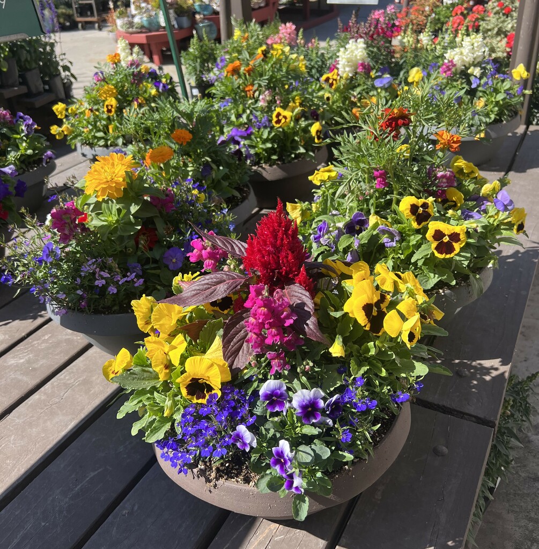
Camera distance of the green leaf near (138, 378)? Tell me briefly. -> About 102.6 cm.
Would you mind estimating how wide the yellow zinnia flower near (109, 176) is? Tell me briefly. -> The yellow zinnia flower near (109, 176): about 8.4 cm.
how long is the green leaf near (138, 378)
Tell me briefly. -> Around 6.0 cm, longest side.
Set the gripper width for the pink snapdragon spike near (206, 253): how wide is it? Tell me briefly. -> 4.7 cm wide.
